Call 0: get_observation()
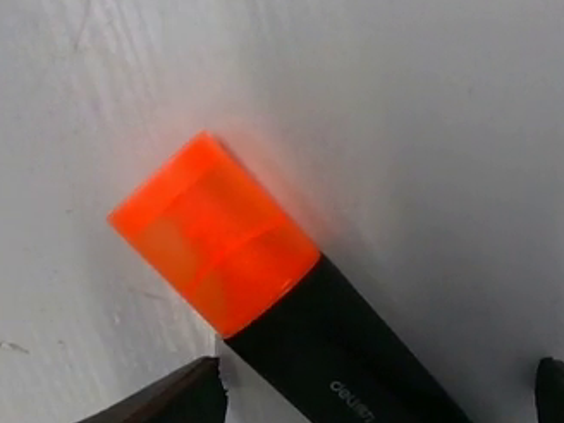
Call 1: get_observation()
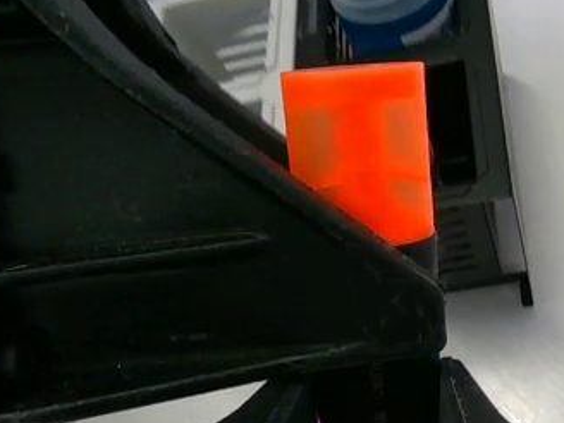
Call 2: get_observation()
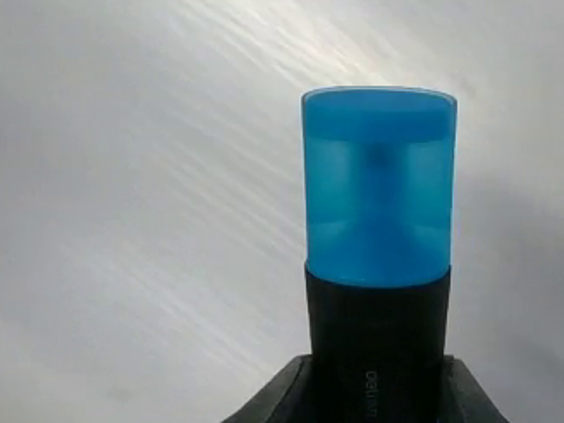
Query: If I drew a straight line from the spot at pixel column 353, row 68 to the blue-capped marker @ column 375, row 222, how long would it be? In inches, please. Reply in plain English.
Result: Approximately 5 inches.
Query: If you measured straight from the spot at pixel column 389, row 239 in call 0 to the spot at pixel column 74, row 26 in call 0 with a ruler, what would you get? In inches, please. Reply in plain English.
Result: Close to 3 inches.
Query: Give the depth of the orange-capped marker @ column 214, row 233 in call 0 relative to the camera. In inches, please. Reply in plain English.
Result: Maybe 5 inches.
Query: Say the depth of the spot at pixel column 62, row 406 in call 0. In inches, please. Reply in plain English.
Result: Looks like 7 inches.
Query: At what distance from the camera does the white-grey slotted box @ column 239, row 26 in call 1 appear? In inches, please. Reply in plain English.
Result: Maybe 18 inches.
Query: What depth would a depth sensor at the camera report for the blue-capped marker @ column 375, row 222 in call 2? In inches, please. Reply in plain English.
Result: About 5 inches.
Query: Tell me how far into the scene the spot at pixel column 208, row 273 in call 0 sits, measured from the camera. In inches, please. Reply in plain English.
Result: Roughly 5 inches.
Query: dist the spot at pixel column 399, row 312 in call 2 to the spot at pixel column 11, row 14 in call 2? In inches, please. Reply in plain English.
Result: Looks like 8 inches.
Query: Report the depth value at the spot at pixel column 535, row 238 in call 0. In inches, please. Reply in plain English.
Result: About 5 inches.
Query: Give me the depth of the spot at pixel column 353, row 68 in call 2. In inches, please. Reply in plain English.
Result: Close to 9 inches.
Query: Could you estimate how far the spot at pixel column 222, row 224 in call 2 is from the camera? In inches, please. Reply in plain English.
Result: The depth is 10 inches.
